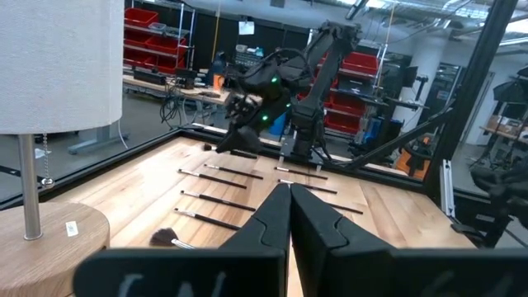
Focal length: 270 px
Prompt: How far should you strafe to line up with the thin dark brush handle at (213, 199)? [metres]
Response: Just about 0.107 metres to the left.

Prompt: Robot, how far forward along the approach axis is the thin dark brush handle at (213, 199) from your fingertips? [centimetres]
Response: 32.6 centimetres from the fingertips.

